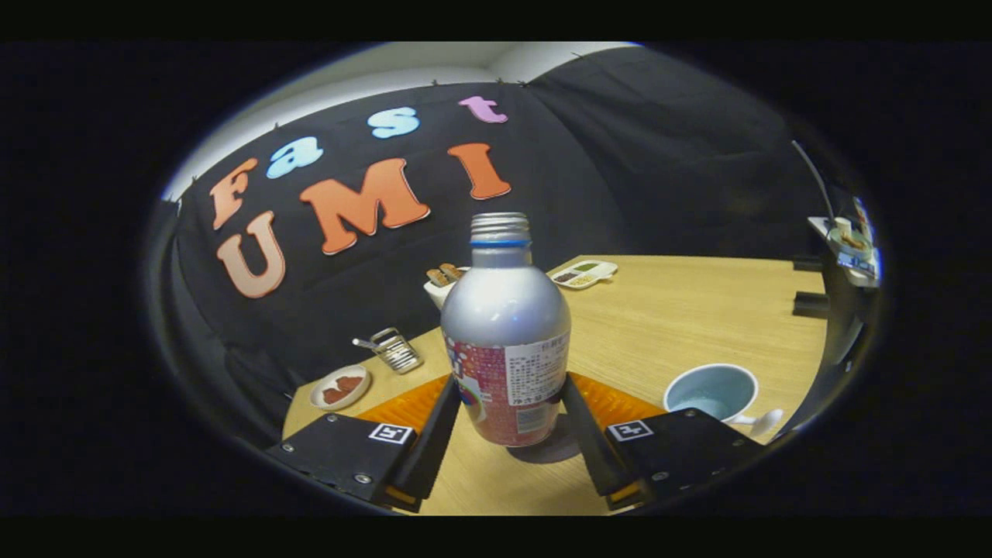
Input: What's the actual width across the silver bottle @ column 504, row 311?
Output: Probably around 6 cm.
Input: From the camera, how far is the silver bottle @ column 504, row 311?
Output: It's about 10 cm away.
